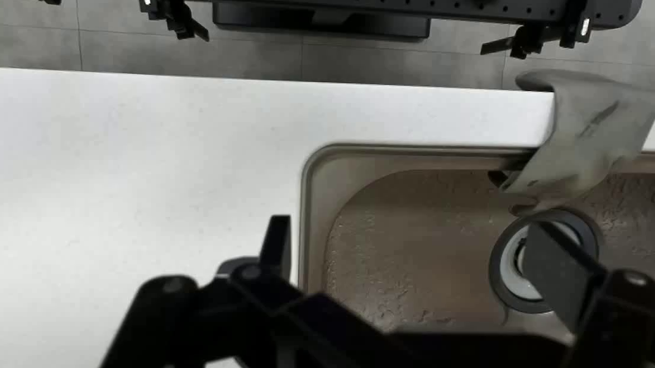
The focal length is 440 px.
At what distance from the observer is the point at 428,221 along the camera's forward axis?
26.08 inches

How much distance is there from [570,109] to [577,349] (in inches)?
16.09

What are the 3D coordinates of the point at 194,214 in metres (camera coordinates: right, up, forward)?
(-0.130, -0.030, 0.427)

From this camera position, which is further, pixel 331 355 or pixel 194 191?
pixel 194 191

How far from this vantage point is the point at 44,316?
0.44 meters

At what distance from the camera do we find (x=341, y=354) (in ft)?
0.26

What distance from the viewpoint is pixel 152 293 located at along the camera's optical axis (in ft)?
0.34

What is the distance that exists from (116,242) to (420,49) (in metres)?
1.02

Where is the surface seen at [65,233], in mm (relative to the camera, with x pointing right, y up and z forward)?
(-252, -48, 421)

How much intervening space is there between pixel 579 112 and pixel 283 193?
0.30 meters

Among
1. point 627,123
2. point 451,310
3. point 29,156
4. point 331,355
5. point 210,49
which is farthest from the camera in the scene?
point 210,49

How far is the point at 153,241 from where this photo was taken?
1.412ft

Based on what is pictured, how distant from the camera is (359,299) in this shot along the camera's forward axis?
68.7cm

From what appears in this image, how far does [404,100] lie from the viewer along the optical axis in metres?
0.42

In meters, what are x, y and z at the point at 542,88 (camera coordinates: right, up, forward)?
(0.218, 0.096, 0.441)

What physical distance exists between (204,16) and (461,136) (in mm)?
950

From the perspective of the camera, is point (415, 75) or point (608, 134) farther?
point (415, 75)

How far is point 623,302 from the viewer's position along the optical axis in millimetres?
98

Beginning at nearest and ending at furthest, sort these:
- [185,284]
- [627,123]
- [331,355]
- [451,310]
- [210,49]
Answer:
1. [331,355]
2. [185,284]
3. [627,123]
4. [451,310]
5. [210,49]

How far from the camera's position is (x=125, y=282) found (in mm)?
438

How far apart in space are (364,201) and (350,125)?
239mm

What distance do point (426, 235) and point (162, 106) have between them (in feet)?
1.42

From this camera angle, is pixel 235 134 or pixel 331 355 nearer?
pixel 331 355
